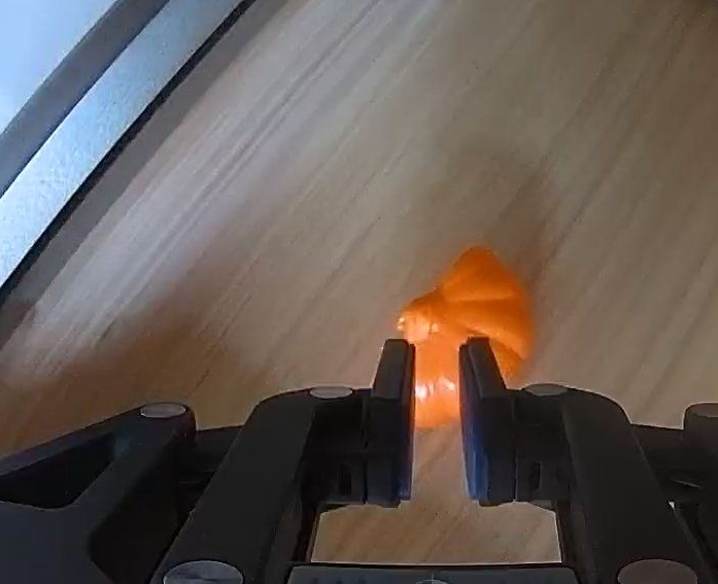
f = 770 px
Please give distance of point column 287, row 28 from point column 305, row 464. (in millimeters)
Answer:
My estimate is 185 millimeters.
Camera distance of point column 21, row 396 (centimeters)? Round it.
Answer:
Point column 21, row 396 sits about 23 centimeters away.
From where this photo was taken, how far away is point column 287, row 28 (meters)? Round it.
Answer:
I'd estimate 0.24 meters.
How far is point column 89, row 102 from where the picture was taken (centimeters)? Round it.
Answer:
Around 11 centimeters.
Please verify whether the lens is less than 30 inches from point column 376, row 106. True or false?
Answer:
True
